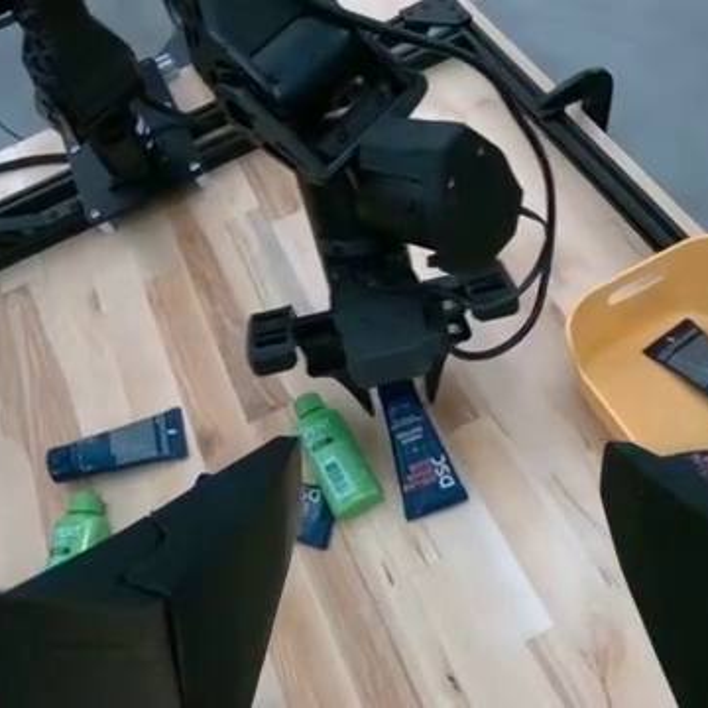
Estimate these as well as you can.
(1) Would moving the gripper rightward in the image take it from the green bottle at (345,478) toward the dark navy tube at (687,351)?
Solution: yes
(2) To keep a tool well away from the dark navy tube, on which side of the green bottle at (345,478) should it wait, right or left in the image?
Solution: left
